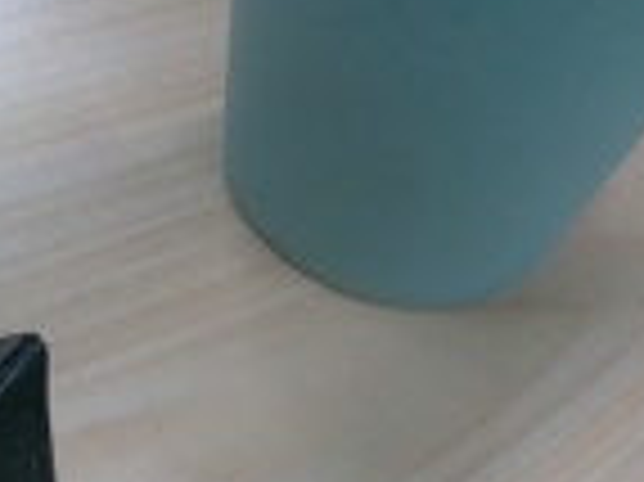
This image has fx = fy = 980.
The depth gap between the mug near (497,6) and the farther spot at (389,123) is 2 centimeters.
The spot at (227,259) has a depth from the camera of 18 centimeters.
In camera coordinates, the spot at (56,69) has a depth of 21 centimeters.
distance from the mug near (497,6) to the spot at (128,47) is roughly 11 centimeters
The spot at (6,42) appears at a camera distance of 21 centimeters.
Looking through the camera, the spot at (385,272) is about 18 centimeters away.
